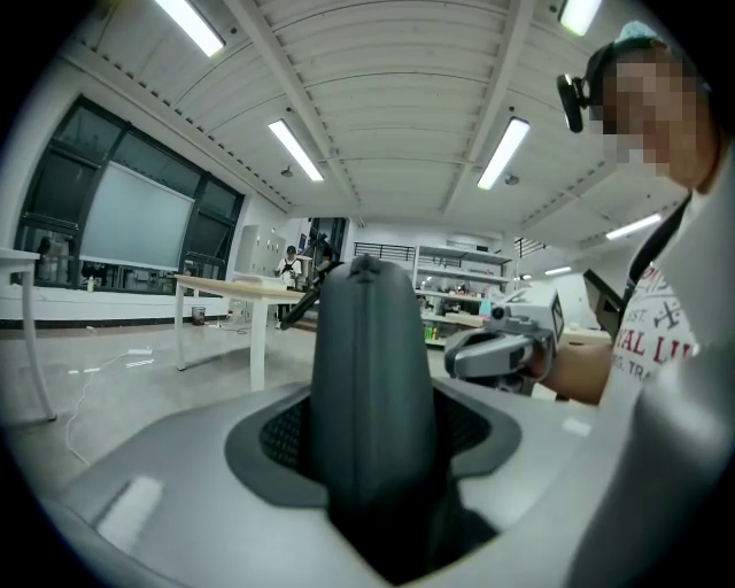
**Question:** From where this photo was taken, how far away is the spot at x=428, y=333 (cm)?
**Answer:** 256.5 cm.

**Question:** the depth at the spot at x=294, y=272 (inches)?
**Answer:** 114.2 in.

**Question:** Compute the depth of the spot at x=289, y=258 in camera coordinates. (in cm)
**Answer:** 299.1 cm.

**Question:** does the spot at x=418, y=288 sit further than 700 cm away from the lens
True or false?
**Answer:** False.

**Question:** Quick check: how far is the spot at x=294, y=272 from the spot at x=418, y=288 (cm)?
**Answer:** 220.3 cm.

